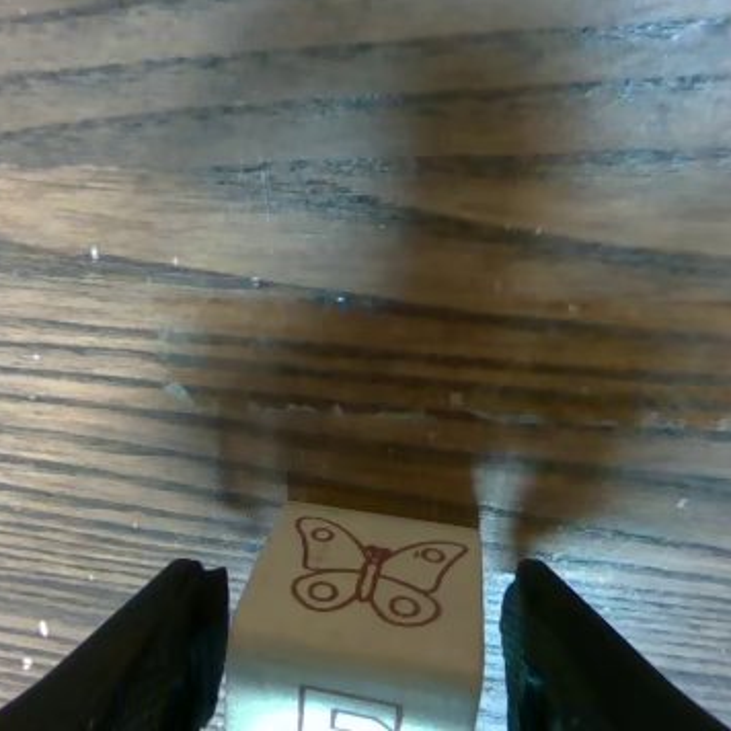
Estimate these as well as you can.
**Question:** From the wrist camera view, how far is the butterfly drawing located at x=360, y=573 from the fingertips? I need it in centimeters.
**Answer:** It measures 0.9 centimeters.

